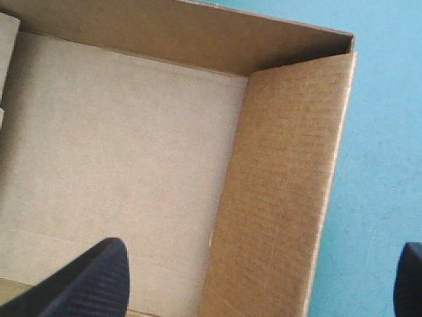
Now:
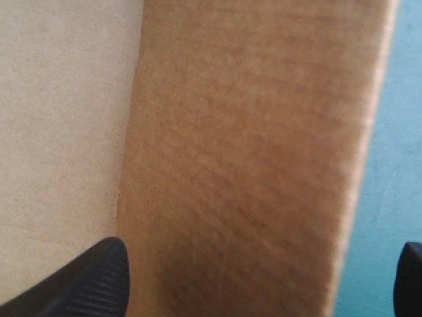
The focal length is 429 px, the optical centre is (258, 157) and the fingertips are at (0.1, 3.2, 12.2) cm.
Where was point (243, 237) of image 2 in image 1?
[283, 228]
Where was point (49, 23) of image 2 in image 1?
[179, 139]
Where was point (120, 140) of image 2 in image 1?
[211, 205]
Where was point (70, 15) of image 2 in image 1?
[191, 135]
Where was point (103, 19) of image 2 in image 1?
[208, 137]
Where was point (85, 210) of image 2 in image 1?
[185, 246]
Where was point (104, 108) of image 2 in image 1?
[204, 186]
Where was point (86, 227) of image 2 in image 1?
[184, 258]
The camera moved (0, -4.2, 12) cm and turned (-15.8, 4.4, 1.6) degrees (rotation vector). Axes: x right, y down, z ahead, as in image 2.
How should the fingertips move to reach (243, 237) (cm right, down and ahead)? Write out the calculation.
Same point in image 1: (283, 228)
Lens distortion: small
Corrected for the turn = (283, 228) rotated by (15.8, -4.4, -1.6) degrees = (250, 109)
Shift in y = 109 - 237 = -128 px
Pixels from centre = 109 - 157 = -48 px
Depth = (focal length · move down - pixels from centre · move ahead) / shift = (429 · (-4.2) - (-48) · 12) / (-128) = (-1801.8 - (-576)) / (-128) = -1225.8 / (-128) = 9.6 cm
Right of the camera = (x - centre x) · depth / focal length = (243 - 258) · 9.6 / 429 = -0.3 cm
Down from the camera = (y - centre y) · depth / focal length = (237 - 157) · 9.6 / 429 = 1.8 cm
Offset = (right, down, depth) - fingertips = (-0.3, 1.8, 9.6) - (0.1, 3.2, 12.2) = (-0.4, -1.4, -2.6) cm
Is that point where the fingertips would close? no
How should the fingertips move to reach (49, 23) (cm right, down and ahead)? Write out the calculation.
Same point in image 1: (179, 139)
Lens distortion: small
Corrected for the turn = (179, 139) rotated by (15.8, -4.4, -1.6) degrees = (137, 17)
Shift in x = 137 - 49 = 88 px
Pixels from centre = 137 - 258 = -121 px
Depth = (focal length · move right - pixels from centre · move ahead) / shift = (429 · 0 - (-121) · 12) / 88 = (0 - (-1452)) / 88 = 1452 / 88 = 16.5 cm
Right of the camera = (x - centre x) · depth / focal length = (49 - 258) · 16.5 / 429 = -8.0 cm
Down from the camera = (y - centre y) · depth / focal length = (23 - 157) · 16.5 / 429 = -5.2 cm
Offset = (right, down, depth) - fingertips = (-8.0, -5.2, 16.5) - (0.1, 3.2, 12.2) = (-8.1, -8.4, 4.3) cm
Is that point where the fingertips would close? no
